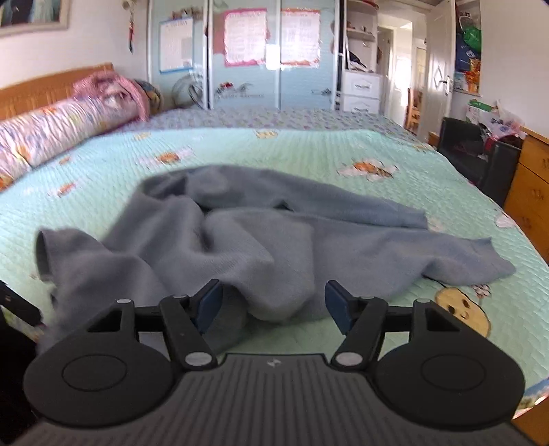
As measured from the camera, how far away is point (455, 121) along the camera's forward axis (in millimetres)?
1341

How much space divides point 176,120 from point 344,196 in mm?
1258

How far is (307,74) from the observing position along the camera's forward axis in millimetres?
2169

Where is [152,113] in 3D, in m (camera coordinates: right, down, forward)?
(-0.877, -0.784, 1.552)

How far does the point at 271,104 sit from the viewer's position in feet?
7.776

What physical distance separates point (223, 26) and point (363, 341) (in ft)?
9.140

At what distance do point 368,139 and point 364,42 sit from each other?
232.1cm

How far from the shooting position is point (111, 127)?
1.220 meters

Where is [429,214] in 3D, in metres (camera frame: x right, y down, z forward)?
(0.293, -0.017, 0.428)

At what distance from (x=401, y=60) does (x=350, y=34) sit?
2.336 metres

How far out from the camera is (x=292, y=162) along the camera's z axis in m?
0.651

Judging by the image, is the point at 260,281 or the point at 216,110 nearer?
the point at 260,281

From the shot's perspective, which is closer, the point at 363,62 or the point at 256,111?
the point at 256,111

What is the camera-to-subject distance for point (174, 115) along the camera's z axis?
4.934 feet

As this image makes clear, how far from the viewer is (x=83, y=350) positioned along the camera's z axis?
47 millimetres

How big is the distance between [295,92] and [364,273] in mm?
2407

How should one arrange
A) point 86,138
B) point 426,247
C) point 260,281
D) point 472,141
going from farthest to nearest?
1. point 472,141
2. point 86,138
3. point 426,247
4. point 260,281

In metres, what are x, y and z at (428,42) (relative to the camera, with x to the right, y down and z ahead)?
(1.874, -2.216, 2.126)

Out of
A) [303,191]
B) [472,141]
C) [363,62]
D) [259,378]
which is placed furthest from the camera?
[363,62]

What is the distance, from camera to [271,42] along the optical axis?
2.017 metres

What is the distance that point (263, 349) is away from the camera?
0.218 m

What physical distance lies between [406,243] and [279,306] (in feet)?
0.746
